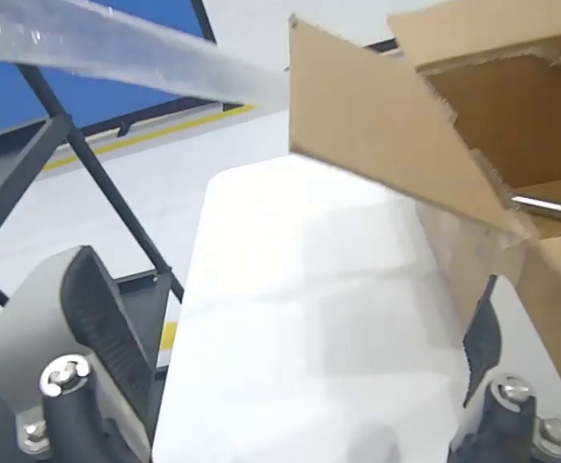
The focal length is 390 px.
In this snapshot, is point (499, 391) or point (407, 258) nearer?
point (499, 391)

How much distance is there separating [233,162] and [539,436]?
1.947 metres

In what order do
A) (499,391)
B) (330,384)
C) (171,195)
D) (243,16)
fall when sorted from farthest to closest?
1. (243,16)
2. (171,195)
3. (330,384)
4. (499,391)

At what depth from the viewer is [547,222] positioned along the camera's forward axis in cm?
38.0

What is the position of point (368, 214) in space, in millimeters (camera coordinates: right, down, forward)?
(105, -20, 460)

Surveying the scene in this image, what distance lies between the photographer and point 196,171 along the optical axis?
1.994 m

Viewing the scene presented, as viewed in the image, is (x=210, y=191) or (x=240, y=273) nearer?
(x=240, y=273)

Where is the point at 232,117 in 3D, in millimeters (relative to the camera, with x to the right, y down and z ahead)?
(-286, -683, 2366)

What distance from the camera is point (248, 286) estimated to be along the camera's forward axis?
1.389ft

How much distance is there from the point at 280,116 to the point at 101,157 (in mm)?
1141

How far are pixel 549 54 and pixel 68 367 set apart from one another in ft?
1.413

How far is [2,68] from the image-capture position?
7.526ft

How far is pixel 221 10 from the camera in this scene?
86.12 inches

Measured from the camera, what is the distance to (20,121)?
8.175ft

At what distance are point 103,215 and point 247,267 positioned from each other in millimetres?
1640

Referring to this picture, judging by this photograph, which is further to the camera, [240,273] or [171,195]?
[171,195]

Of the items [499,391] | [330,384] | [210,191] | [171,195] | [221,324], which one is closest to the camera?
[499,391]

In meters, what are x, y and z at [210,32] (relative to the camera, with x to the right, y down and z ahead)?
(-0.399, -1.133, 2.256)

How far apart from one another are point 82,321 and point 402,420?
10.25 inches

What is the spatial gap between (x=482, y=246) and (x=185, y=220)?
154.6 centimetres

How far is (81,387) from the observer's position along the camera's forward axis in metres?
0.077

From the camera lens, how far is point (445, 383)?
288mm

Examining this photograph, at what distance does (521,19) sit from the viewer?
36.4 centimetres
